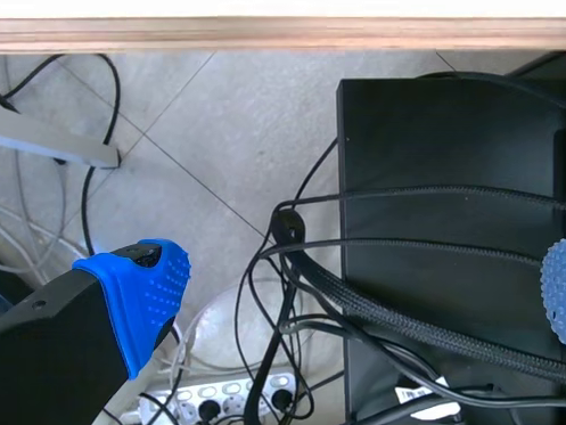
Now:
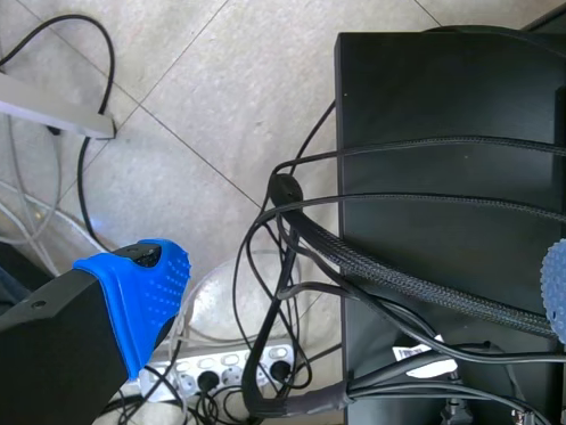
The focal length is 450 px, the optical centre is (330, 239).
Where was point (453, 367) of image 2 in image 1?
[457, 410]
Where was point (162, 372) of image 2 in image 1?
[163, 401]
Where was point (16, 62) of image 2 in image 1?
[24, 94]
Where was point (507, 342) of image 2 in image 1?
[510, 385]
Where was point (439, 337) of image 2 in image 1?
[441, 380]
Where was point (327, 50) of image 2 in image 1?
[329, 81]
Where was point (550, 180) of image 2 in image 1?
[550, 219]
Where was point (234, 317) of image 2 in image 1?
[235, 345]
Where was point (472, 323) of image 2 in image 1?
[474, 363]
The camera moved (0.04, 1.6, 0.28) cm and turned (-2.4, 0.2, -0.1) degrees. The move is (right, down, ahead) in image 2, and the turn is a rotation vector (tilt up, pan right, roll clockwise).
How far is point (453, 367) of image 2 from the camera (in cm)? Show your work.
In image 1: (457, 410)
Lens distortion: small
Without the rotation = (457, 410) rotated by (2.4, -0.2, 0.1) degrees = (453, 389)
Disparity in y = 389 - 367 = 22 px
Pixels from centre = 389 - 239 = 150 px
Depth = (focal length * move down - pixels from centre * move ahead) / disparity = (450 * 1.6 - 150 * 0.28) / 22 = (720 - 42) / 22 = 678 / 22 = 30.8 cm
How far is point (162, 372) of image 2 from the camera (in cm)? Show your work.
In image 1: (163, 401)
Lens distortion: small
Without the rotation = (163, 401) rotated by (2.4, -0.2, 0.1) degrees = (163, 380)
Disparity in y = 380 - 372 = 8 px, too small to triangulate
Depth: about 77.3 cm
